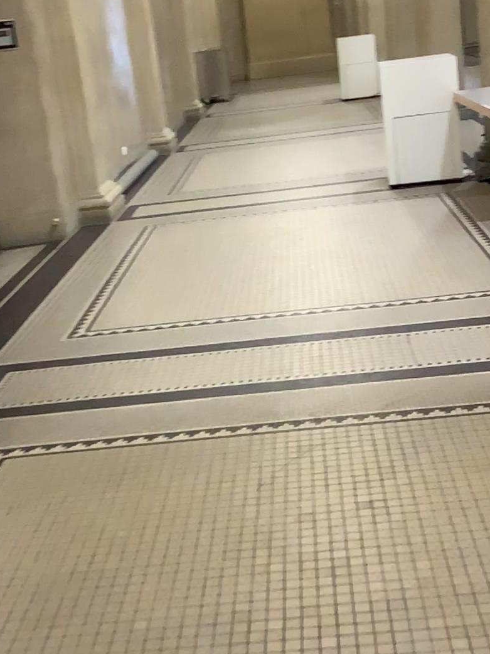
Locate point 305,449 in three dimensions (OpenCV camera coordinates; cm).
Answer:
(21, 43, 358)

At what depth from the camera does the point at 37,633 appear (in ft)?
8.85

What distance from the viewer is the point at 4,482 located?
361cm

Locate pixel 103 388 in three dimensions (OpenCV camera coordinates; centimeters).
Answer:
(-62, 27, 439)

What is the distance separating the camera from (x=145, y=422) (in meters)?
3.99

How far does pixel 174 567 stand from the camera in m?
2.92

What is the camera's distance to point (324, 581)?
2765 millimetres

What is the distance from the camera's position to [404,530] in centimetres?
297

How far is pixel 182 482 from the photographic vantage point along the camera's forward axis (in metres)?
3.44

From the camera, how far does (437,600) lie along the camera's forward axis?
2.62 metres

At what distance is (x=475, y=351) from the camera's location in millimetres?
4280

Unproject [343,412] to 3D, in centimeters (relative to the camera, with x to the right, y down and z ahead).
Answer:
(37, 32, 384)
